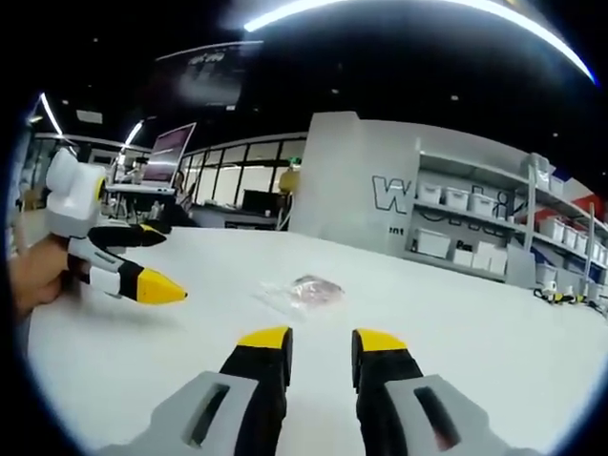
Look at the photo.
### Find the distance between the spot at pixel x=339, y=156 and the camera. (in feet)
9.2 ft.

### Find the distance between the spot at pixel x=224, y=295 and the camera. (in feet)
0.8 ft.

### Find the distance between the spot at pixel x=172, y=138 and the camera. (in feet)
2.0 ft.

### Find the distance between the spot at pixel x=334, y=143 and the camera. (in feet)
9.2 ft.

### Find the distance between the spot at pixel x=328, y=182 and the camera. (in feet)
9.4 ft.

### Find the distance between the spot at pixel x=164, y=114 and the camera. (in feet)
1.8 ft.

